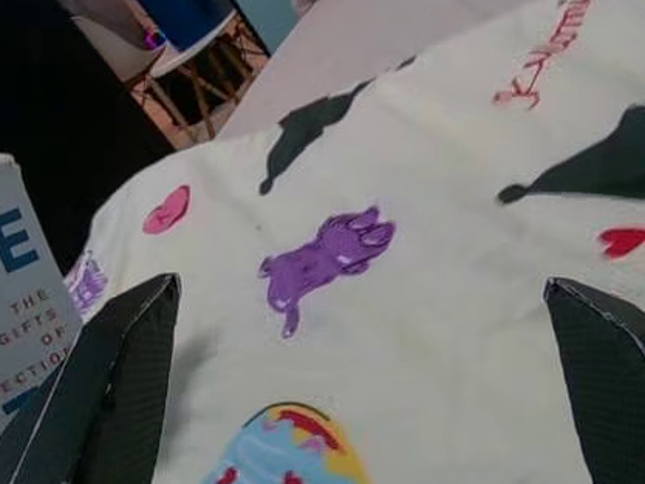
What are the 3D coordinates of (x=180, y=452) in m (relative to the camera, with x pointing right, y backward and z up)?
(-0.082, -0.364, -0.121)

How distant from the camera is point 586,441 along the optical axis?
0.10 metres

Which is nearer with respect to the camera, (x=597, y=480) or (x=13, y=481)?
(x=13, y=481)

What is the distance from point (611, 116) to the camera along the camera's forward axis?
14.82 inches

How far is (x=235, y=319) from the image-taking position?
0.44m

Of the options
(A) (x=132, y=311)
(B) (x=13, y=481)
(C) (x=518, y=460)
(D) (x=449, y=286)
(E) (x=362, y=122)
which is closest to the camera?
(B) (x=13, y=481)

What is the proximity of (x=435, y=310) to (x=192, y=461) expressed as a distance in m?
0.16

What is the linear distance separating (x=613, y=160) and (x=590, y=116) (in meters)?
0.05

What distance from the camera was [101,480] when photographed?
74 millimetres

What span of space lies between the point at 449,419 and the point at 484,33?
0.41 meters

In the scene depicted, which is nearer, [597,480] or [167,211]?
[597,480]

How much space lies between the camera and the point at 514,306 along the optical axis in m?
0.31

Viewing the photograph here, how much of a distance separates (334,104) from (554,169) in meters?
0.33

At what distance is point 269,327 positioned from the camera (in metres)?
0.41

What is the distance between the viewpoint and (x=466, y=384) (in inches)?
11.41

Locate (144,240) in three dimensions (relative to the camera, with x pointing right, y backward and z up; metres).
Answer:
(-0.191, -0.668, 0.002)

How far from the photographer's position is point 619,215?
1.063ft

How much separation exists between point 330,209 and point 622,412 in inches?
15.89

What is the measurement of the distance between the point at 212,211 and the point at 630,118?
0.39 m

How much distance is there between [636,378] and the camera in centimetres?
8.4

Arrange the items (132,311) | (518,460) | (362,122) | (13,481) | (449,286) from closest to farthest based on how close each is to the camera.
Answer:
1. (13,481)
2. (132,311)
3. (518,460)
4. (449,286)
5. (362,122)

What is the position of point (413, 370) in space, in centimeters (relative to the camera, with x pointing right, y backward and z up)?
(4.5, -31.4, -6.3)

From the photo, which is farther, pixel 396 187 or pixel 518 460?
pixel 396 187
